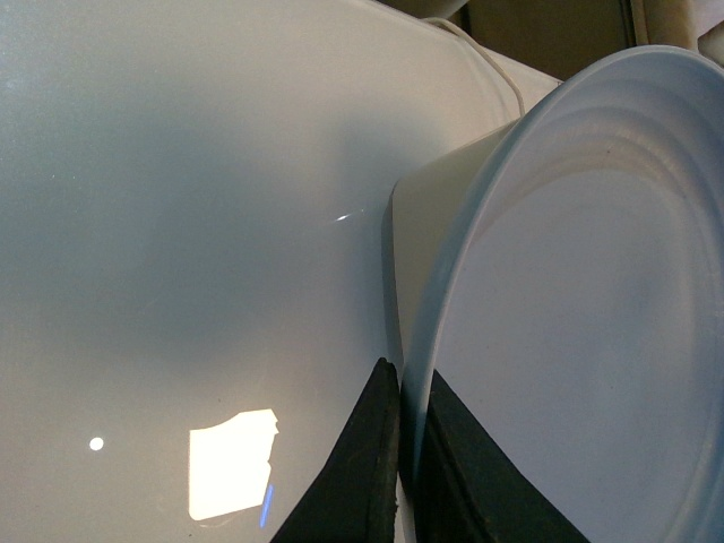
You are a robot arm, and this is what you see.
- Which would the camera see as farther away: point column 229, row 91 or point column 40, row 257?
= point column 229, row 91
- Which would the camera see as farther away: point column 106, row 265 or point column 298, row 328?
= point column 298, row 328
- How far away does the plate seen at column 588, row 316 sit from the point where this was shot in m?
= 0.151
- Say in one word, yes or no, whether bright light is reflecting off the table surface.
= Yes
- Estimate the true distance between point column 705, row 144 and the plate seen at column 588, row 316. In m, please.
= 0.071
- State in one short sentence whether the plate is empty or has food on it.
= The plate is empty.
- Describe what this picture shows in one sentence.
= A dark two-fingered gripper holds the rim of a pale round plate above a glossy, light-coloured table, with a cream-coloured object partly hidden behind the plate.
